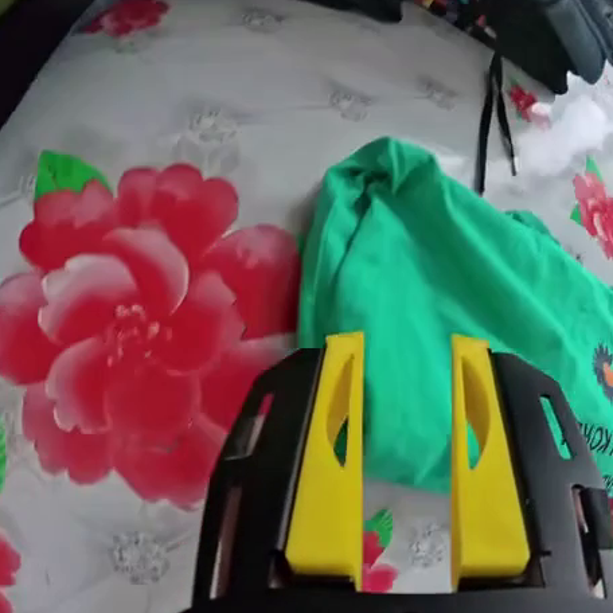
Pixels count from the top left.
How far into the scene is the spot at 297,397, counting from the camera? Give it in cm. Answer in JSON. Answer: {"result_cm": 9.6}
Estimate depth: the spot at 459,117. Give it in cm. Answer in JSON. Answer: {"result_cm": 31.6}
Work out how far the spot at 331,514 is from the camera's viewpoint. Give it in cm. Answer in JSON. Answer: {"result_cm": 6.7}
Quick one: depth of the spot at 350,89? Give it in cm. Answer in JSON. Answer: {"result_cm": 28.1}
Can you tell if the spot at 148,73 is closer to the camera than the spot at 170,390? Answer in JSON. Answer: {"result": false}
